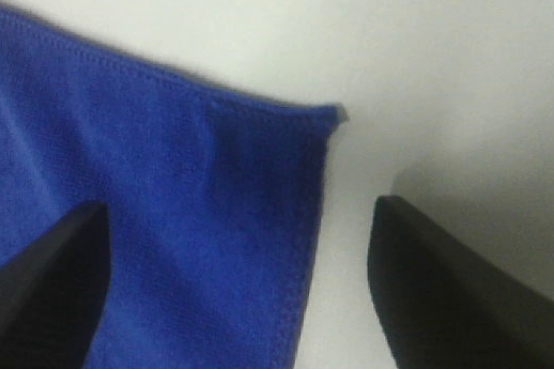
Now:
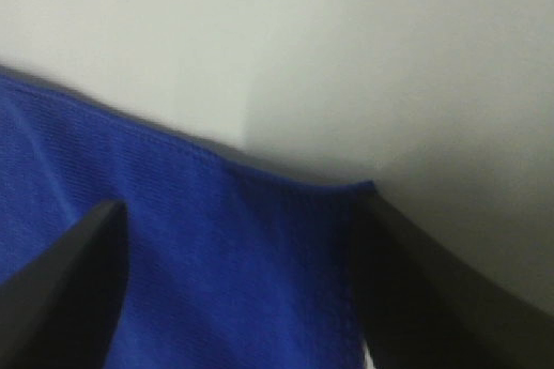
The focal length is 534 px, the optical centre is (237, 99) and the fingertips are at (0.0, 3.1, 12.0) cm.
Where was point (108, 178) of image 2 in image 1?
[63, 101]
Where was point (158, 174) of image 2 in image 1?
[117, 98]
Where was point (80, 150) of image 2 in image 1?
[34, 73]
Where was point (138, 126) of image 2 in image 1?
[97, 51]
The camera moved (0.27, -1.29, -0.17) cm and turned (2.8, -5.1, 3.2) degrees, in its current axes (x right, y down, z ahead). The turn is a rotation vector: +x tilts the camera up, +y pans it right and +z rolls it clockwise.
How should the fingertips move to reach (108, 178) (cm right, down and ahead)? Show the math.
In image 1: (63, 101)
Lens distortion: small
Without the rotation = (63, 101) rotated by (-2.8, 5.1, -3.2) degrees = (115, 135)
Shift in y = 135 − 178 = -43 px
Pixels from centre = 135 − 99 = 36 px
Depth = (focal length × move down − pixels from centre × move ahead) / shift = (534 × (-1.29) − 36 × (-0.17)) / (-43) = (-688.86 − (-6.12)) / (-43) = -682.74 / (-43) = 15.9 cm
Right of the camera = (x − centre x) × depth / focal length = (108 − 237) × 15.9 / 534 = -3.8 cm
Down from the camera = (y − centre y) × depth / focal length = (178 − 99) × 15.9 / 534 = 2.4 cm
From the fingertips = (right, down, depth) − fingertips = (-3.8, 2.4, 15.9) − (0.0, 3.1, 12.0) = (-3.8, -0.7, 3.9) cm
Between the fingers? no
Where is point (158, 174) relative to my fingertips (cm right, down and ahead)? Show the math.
In image 1: (117, 98)
Lens distortion: small
Without the rotation = (117, 98) rotated by (-2.8, 5.1, -3.2) degrees = (167, 129)
Shift in y = 129 − 174 = -45 px
Pixels from centre = 129 − 99 = 30 px
Depth = (focal length × move down − pixels from centre × move ahead) / shift = (534 × (-1.29) − 30 × (-0.17)) / (-45) = (-688.86 − (-5.1)) / (-45) = -683.76 / (-45) = 15.2 cm
Right of the camera = (x − centre x) × depth / focal length = (158 − 237) × 15.2 / 534 = -2.2 cm
Down from the camera = (y − centre y) × depth / focal length = (174 − 99) × 15.2 / 534 = 2.1 cm
From the fingertips = (right, down, depth) − fingertips = (-2.2, 2.1, 15.2) − (0.0, 3.1, 12.0) = (-2.2, -1.0, 3.2) cm
Between the fingers? no
